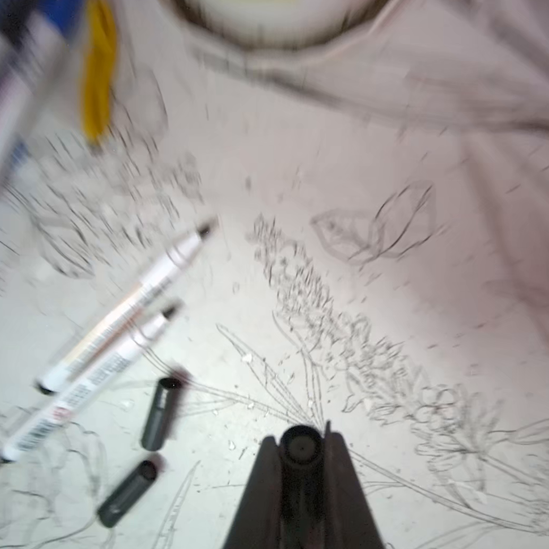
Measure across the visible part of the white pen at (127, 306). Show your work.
True size ≈ 12.6 cm
Opposite edges: (40, 391), (212, 225)
Apparent size = √((212 − 40)² + (391 − 225)²) = 239 px
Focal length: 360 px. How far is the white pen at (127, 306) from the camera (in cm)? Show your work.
Depth = focal length × true size / apparent size = 360 × 12.6 / 239 = 19.0 cm
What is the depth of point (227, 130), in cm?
20.2
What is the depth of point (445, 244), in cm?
19.1
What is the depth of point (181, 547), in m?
0.20
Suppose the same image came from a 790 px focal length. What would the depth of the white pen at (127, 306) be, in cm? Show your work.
Depth = focal length × true size / apparent size = 790 × 12.6 / 239 = 41.6 cm
